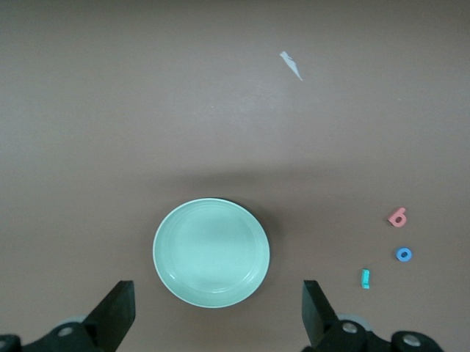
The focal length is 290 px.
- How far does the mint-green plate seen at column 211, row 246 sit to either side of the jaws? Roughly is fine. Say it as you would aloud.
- thirty-six millimetres to the left
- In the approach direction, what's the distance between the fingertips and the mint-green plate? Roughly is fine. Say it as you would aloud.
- three hundred twenty-eight millimetres
